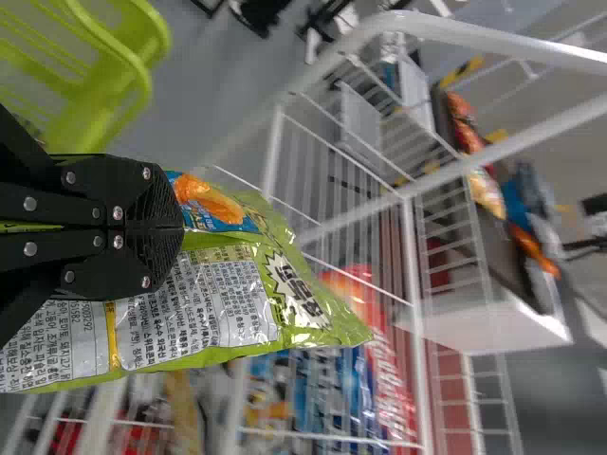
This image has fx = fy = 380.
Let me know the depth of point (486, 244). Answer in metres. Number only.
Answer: 1.276
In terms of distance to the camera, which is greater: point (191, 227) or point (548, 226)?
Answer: point (548, 226)
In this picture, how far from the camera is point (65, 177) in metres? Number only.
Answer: 0.103
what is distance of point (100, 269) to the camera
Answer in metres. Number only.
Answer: 0.115
